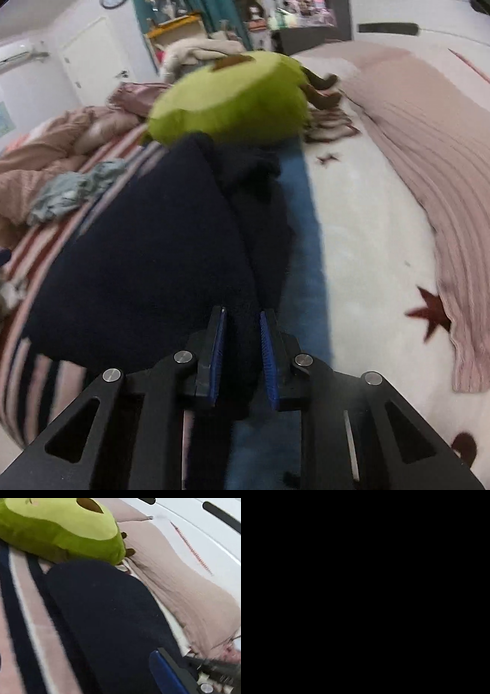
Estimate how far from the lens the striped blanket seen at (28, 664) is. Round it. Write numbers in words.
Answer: twenty centimetres
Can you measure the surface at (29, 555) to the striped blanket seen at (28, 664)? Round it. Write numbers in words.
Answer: thirty-one centimetres
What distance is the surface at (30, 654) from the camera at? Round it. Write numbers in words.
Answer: twenty-two centimetres
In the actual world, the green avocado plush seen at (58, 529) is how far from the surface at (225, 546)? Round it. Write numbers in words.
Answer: seventy-nine centimetres
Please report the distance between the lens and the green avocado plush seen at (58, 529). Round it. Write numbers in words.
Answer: thirty-seven centimetres
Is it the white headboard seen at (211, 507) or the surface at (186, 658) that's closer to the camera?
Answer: the surface at (186, 658)
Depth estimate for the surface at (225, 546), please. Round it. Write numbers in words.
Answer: seventy-nine centimetres
